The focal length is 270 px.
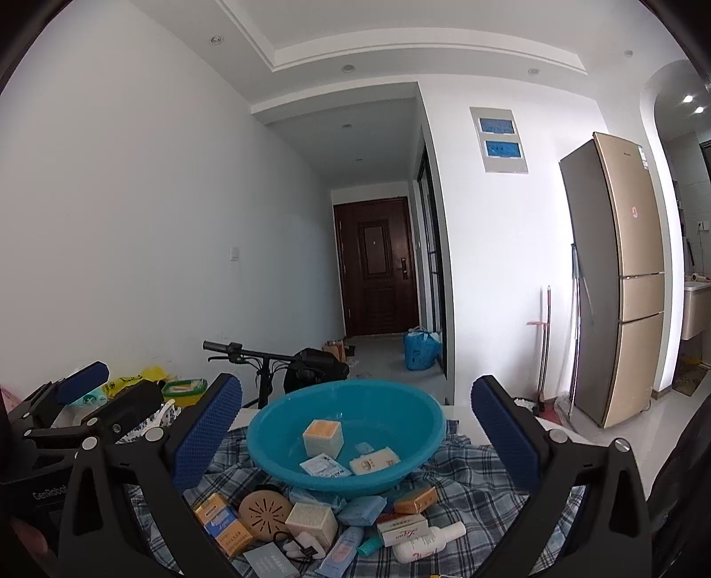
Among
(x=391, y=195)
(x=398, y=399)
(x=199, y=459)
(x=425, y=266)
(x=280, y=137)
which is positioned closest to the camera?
(x=199, y=459)

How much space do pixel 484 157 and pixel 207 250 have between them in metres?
1.726

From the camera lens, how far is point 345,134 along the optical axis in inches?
94.29

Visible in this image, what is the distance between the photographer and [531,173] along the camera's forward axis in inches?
54.62

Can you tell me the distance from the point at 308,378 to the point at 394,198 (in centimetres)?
364.4

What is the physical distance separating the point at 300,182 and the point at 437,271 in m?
1.749

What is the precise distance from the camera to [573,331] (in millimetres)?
1443

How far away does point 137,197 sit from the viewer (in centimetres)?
76.7

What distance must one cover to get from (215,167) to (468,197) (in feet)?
4.974

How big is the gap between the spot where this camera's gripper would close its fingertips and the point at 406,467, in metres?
0.259

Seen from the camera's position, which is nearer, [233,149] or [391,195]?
[233,149]

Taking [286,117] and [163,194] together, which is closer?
[163,194]

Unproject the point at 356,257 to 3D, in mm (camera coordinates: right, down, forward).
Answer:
(40, -646, 4400)

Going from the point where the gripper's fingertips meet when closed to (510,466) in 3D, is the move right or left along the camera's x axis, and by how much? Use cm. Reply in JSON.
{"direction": "right", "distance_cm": 5.1}

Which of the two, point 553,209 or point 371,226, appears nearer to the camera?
point 553,209

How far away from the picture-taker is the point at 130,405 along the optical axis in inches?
3.66

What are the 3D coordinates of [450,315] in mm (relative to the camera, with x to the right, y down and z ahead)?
(623, 115, 1694)

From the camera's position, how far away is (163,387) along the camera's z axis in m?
0.613

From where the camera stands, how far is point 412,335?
2873 millimetres

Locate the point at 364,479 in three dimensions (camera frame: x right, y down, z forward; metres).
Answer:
(0.012, 0.226, 0.285)

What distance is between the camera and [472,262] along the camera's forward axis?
5.041ft

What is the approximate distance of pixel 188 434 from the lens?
67 millimetres

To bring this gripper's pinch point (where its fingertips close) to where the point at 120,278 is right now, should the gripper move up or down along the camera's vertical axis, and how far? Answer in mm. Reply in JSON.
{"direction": "up", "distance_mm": 101}

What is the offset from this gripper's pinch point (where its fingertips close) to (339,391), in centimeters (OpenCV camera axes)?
(-3.5, 17.7, 46.3)

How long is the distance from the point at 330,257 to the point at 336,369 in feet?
8.908

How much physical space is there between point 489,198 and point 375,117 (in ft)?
4.353

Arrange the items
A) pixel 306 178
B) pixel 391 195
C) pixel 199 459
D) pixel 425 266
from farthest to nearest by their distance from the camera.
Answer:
pixel 391 195, pixel 425 266, pixel 306 178, pixel 199 459
